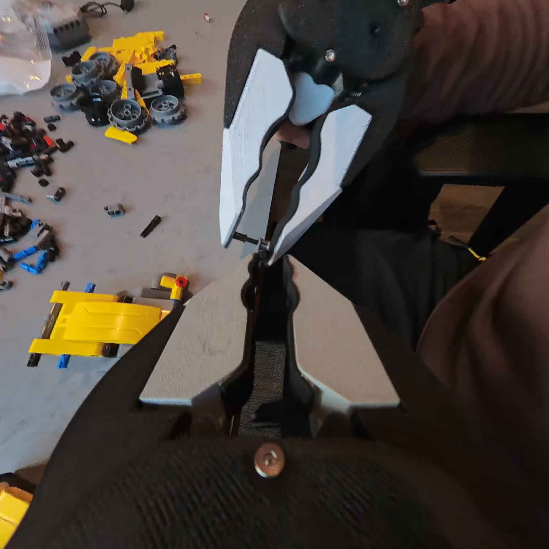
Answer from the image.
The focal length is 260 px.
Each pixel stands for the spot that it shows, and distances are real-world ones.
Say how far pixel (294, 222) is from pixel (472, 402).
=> around 18.8 centimeters
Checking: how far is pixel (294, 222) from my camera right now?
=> around 15.1 centimeters
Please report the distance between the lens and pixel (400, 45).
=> around 13.4 centimeters
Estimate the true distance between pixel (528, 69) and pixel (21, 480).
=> around 47.9 centimeters
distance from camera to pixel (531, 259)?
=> around 18.6 centimeters
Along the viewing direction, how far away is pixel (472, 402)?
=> around 18.9 centimeters
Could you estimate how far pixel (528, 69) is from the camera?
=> around 23.0 centimeters
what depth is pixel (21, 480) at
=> around 14.2 centimeters
